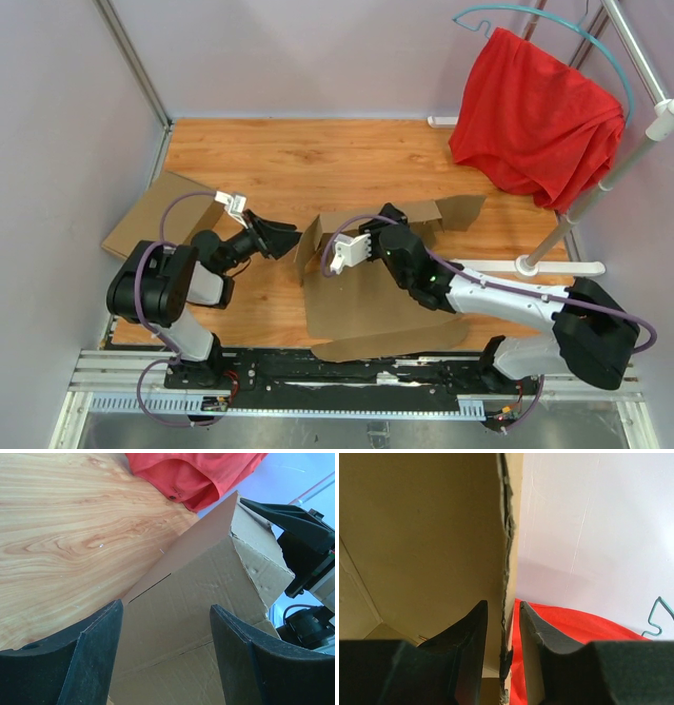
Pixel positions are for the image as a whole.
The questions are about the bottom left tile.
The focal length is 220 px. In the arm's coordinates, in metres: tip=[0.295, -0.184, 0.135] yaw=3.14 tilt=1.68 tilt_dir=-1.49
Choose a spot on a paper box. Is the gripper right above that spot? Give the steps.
Paper box: at (207, 571)
Going straight down, the gripper lands at: (84, 668)
Gap right in the image ≈ 0.014 m
Gap up in the image ≈ 0.021 m
Image right, in the arm's axes = (cos(yaw), sin(yaw)) = (cos(3.14), sin(3.14)) = (-1.000, 0.002)
Image up, in the arm's axes = (-sin(yaw), cos(yaw)) = (-0.002, -1.000)
Move = gap right × image right + gap up × image up = 0.014 × (-1.000, 0.002) + 0.021 × (-0.002, -1.000) = (-0.014, -0.021) m
New position = tip + move = (0.295, -0.184) + (-0.014, -0.021) = (0.281, -0.205) m
Distance to move = √((-0.014)² + (-0.021)²) = 0.025 m
Lined up (within 0.02 m)? 0.025 ≥ 0.02, so no
